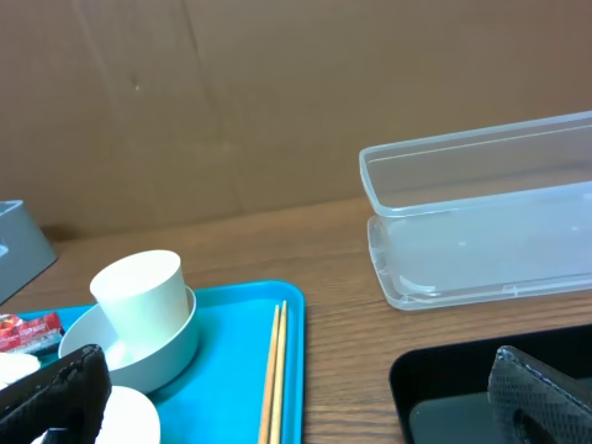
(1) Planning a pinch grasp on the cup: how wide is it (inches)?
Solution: 2.6 inches
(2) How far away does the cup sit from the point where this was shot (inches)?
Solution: 13.4 inches
